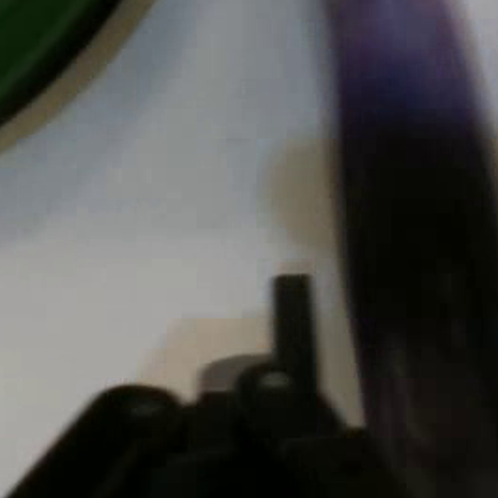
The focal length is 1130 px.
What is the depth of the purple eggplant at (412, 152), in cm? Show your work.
Actual span: about 3.1 cm
Edges: (339, 165), (490, 140)
Span in pixels = sqrt((490 - 339)^2 + (165 - 140)^2) = 153 px
Depth = focal length * actual span / span in pixels = 1130 * 3.1 / 153 = 22.9 cm
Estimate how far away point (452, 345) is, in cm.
22.0
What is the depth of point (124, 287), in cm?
26.1
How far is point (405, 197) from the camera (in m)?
0.229
